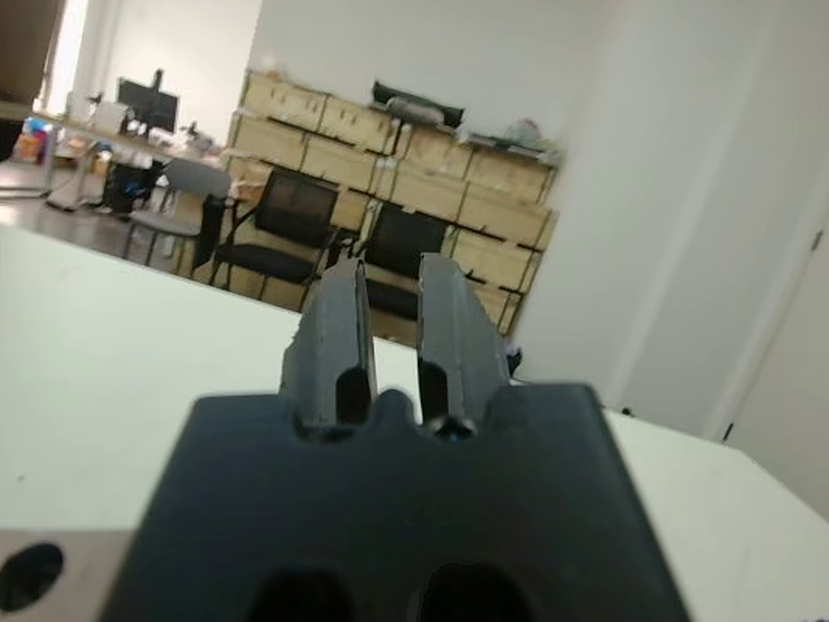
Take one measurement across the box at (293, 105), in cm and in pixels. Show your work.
Real size ≈ 52.8 cm
Endpoints: (246, 90), (320, 114)
Size in the image = √((320 − 246)² + (114 − 90)²) = 78 px
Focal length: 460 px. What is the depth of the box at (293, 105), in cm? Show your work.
Distance = focal length × real size ÷ size in the image = 460 × 52.8 ÷ 78 = 311.4 cm
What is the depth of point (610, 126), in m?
2.462
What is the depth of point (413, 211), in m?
2.759
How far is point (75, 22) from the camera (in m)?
3.920
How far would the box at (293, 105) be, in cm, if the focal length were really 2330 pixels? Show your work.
Distance = focal length × real size ÷ size in the image = 2330 × 52.8 ÷ 78 = 1577.2 cm
